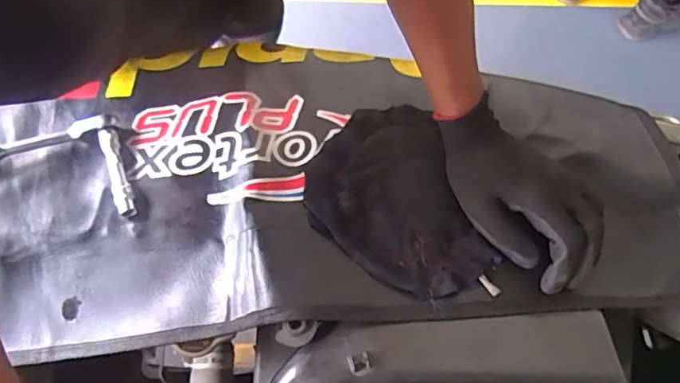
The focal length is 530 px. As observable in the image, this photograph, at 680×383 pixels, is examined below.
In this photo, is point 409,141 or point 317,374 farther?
point 409,141

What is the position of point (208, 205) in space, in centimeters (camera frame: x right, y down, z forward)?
(-12.3, 1.3, 48.9)

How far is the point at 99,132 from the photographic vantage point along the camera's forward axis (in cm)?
49.9

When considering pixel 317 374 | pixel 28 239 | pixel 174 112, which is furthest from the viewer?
pixel 174 112

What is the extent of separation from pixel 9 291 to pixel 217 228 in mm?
184

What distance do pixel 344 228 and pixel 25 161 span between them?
30.9 centimetres

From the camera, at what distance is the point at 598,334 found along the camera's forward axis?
0.426 meters

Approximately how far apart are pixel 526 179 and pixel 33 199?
0.437 metres

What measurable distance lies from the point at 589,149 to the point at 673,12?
1373 mm

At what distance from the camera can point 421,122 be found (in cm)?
53.1

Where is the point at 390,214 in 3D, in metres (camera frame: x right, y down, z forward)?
(0.046, 0.021, 0.477)

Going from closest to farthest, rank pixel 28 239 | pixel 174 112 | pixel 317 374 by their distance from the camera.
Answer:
pixel 317 374, pixel 28 239, pixel 174 112

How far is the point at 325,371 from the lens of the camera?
40.3cm

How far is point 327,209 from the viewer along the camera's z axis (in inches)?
18.86

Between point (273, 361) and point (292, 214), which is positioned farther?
point (292, 214)

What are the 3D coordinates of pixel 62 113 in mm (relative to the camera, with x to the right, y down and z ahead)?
(-278, -78, 522)

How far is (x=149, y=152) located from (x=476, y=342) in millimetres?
347

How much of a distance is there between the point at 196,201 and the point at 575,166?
35.9 cm

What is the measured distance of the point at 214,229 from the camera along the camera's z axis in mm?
479

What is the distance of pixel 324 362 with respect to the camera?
1.334 feet

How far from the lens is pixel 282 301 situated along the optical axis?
41.7 centimetres

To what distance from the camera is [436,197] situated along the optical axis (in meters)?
0.493
